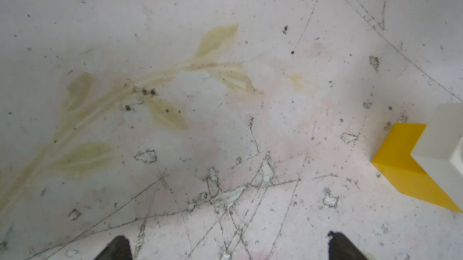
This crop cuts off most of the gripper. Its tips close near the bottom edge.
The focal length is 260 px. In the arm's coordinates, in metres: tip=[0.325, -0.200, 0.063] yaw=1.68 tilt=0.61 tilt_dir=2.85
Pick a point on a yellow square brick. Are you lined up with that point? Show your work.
Yellow square brick: pixel (403, 166)
Where the gripper would land, going straight down: (207, 210)
Error right in the picture ≈ 0.108 m
Error up in the picture ≈ 0.020 m
Picture right, in the arm's axes = (cos(yaw), sin(yaw)) = (cos(1.68), sin(1.68)) = (-0.109, 0.994)
Picture up, in the arm's axes = (-sin(yaw), cos(yaw)) = (-0.994, -0.109)
Move = error right * picture right + error up * picture up = 0.108 * (-0.109, 0.994) + 0.020 * (-0.994, -0.109) = (-0.032, 0.105) m
Target = tip + move = (0.325, -0.200) + (-0.032, 0.105) = (0.293, -0.095) m
Distance to move = sqrt((-0.032)^2 + 0.105^2) = 0.110 m
Lined up (within 0.02 m)? 0.110 >= 0.02, so no
